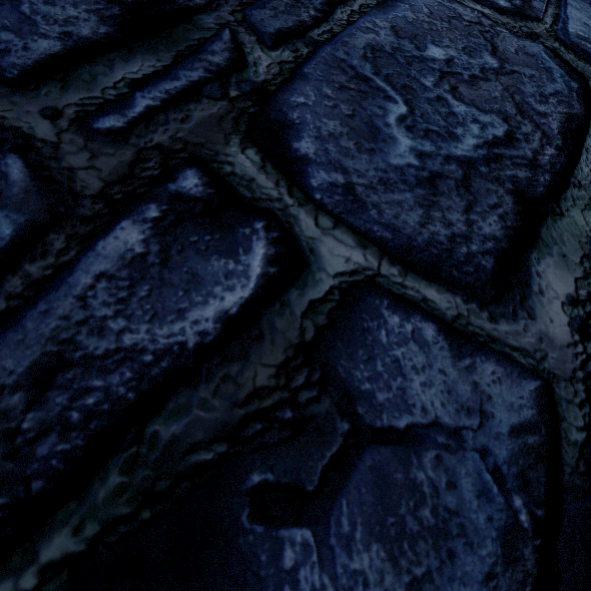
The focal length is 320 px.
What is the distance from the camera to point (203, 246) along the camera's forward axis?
51 centimetres

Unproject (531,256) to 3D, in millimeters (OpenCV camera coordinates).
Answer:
(511, -85, 696)

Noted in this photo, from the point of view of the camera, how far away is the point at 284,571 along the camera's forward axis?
0.35m

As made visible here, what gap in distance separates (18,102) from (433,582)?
94 centimetres

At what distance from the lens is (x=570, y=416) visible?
0.54 metres

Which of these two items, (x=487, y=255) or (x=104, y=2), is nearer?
(x=487, y=255)

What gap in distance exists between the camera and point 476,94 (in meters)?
0.95

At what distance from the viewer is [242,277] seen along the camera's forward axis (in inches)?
19.8

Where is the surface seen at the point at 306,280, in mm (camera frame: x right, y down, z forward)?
(19, -25, 531)

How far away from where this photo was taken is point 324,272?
0.55 meters

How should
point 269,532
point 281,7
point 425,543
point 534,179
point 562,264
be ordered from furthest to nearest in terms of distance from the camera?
point 281,7 > point 534,179 > point 562,264 > point 425,543 > point 269,532

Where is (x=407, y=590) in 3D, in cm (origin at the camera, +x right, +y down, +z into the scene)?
(13, 35, 37)

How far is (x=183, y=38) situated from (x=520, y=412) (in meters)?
1.01

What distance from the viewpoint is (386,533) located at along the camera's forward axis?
0.40 m

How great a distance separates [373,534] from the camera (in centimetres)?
39

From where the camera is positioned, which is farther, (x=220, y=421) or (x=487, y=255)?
(x=487, y=255)

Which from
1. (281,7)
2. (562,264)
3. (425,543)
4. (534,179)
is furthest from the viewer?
(281,7)

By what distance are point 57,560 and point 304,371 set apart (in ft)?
1.09

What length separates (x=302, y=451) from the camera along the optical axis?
0.41 metres

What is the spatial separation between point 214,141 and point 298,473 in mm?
585

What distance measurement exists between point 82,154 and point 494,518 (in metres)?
0.83

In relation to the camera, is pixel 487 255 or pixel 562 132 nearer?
pixel 487 255

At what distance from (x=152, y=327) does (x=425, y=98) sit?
0.90 meters
